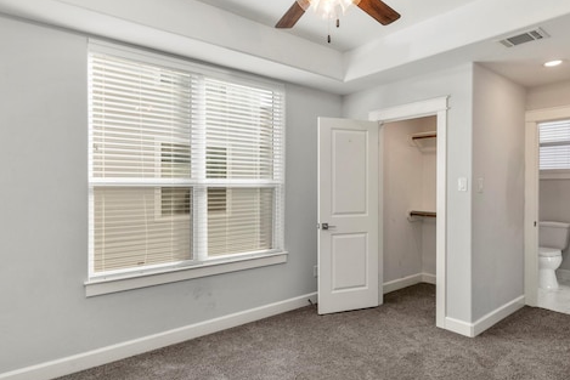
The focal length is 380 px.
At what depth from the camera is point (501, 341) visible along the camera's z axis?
308 centimetres

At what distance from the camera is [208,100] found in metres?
3.34

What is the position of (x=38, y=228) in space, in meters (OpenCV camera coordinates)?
(-1.62, 0.25, 2.56)

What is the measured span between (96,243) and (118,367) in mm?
897

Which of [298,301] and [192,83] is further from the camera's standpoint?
[298,301]

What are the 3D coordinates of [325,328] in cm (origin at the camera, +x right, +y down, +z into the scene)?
(37, 125, 342)

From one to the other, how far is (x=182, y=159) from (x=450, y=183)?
2369 mm

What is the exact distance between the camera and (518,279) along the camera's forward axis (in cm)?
386

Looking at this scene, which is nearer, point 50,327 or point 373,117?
point 50,327

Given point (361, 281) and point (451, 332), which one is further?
point (361, 281)

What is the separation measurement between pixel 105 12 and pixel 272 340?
2710mm

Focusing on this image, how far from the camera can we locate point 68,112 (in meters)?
2.65

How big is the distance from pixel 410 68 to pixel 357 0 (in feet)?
5.17

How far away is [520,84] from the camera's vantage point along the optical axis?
376cm

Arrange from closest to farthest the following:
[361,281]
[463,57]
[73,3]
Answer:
1. [73,3]
2. [463,57]
3. [361,281]

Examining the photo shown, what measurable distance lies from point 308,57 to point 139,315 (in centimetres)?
262

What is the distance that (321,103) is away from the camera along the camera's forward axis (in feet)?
13.6

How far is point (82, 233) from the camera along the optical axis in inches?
107

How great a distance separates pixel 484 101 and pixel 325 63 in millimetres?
1503

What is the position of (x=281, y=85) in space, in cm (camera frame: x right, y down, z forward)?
(-3, -107, 379)

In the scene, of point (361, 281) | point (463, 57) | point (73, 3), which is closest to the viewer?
point (73, 3)

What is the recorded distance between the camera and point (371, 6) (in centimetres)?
203

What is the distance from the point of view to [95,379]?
262cm
